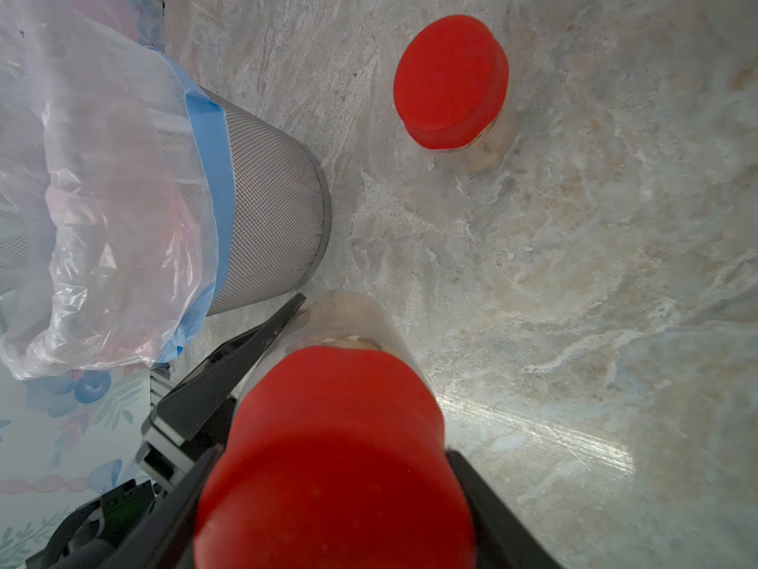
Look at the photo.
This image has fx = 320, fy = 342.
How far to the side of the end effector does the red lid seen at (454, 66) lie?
Right by 7.2 cm
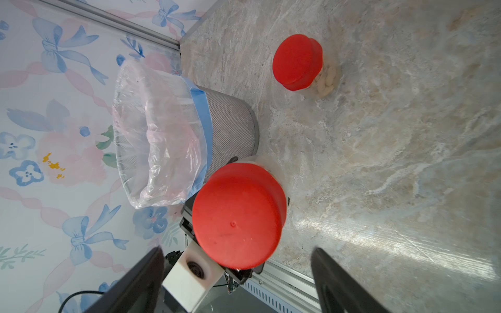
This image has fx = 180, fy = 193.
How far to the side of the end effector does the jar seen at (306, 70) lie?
Right by 9.3 cm
